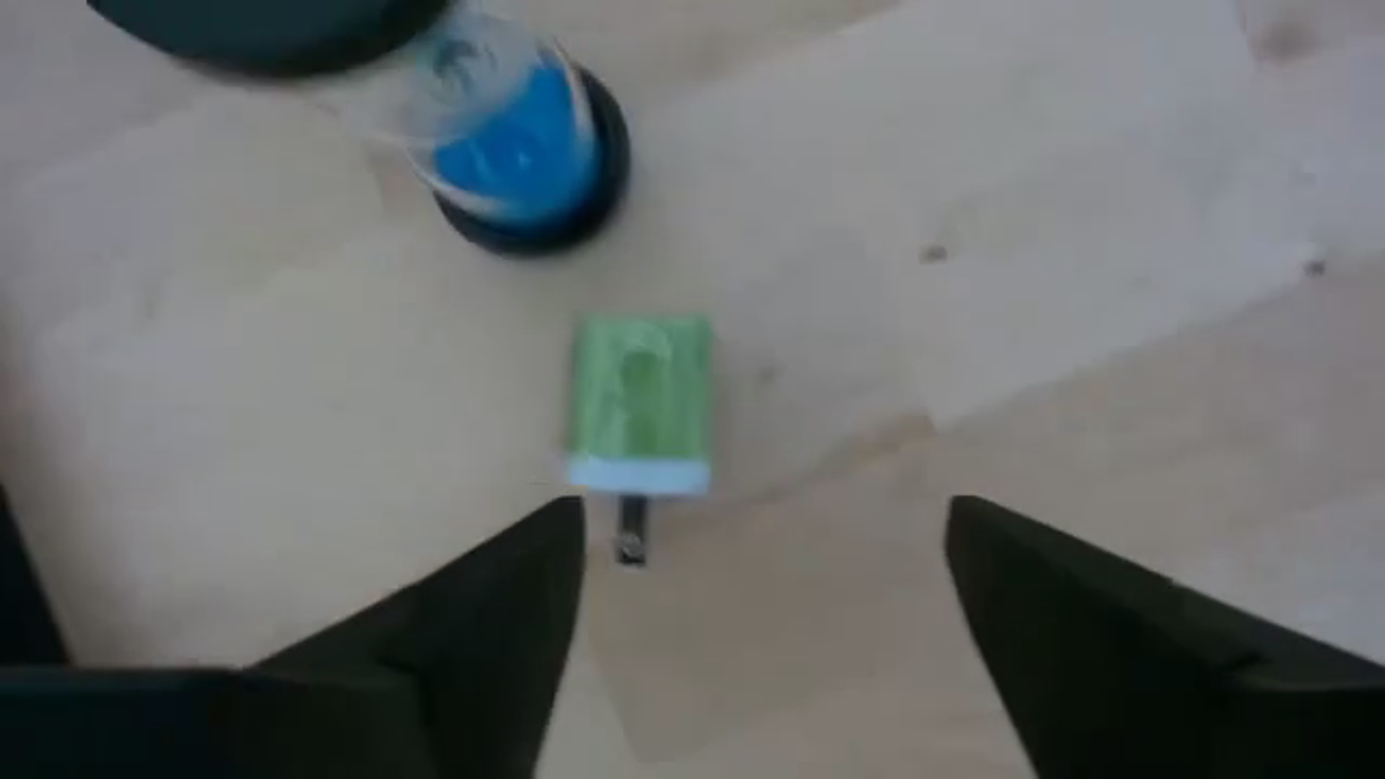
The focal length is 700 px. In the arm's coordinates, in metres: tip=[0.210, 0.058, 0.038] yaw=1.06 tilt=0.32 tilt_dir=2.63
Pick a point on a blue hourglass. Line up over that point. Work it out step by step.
Blue hourglass: at (520, 150)
Going straight down, the gripper lands at: (745, 477)
Error right in the image ≈ -0.044 m
Error up in the image ≈ 0.066 m
Image right, in the arm's axes = (cos(yaw), sin(yaw)) = (cos(1.06), sin(1.06)) = (0.489, 0.872)
Image up, in the arm's axes = (-sin(yaw), cos(yaw)) = (-0.872, 0.489)
Move = error right * image right + error up * image up = -0.044 * (0.489, 0.872) + 0.066 * (-0.872, 0.489) = (-0.079, -0.006) m
New position = tip + move = (0.210, 0.058) + (-0.079, -0.006) = (0.131, 0.052) m
Length of the move = sqrt((-0.079)^2 + (-0.006)^2) = 0.079 m
Lined up before moving (within 0.02 m)? 0.079 >= 0.02, so no
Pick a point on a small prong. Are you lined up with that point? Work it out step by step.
Small prong: at (632, 529)
Going straight down, the gripper lands at: (745, 477)
Error right in the image ≈ -0.025 m
Error up in the image ≈ -0.011 m
Image right, in the arm's axes = (cos(yaw), sin(yaw)) = (cos(1.06), sin(1.06)) = (0.489, 0.872)
Image up, in the arm's axes = (-sin(yaw), cos(yaw)) = (-0.872, 0.489)
Move = error right * image right + error up * image up = -0.025 * (0.489, 0.872) + (-0.011) * (-0.872, 0.489) = (-0.003, -0.027) m
New position = tip + move = (0.210, 0.058) + (-0.003, -0.027) = (0.207, 0.031) m
Length of the move = sqrt((-0.003)^2 + (-0.027)^2) = 0.027 m
Lined up (within 0.02 m)? 0.027 >= 0.02, so no
